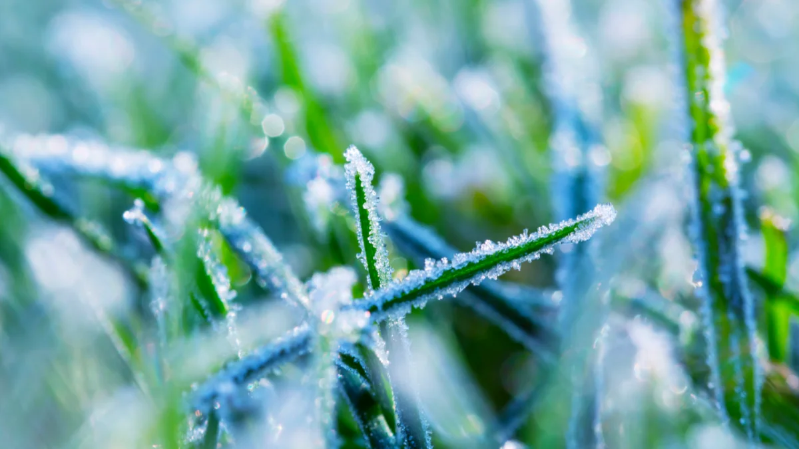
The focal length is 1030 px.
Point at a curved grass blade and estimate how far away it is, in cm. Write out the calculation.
Position in the image: (383, 278)
Endpoints: (351, 146), (414, 446)
Size in pixels = sqrt((414 - 351)**2 + (446 - 146)**2) = 307 px
Actual size ~ 3.3 cm
Depth = focal length * actual size / size in pixels = 1030 * 3.3 / 307 = 11.1 cm
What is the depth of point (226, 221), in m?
0.132
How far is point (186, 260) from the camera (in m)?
0.119
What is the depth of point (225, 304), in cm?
12.2
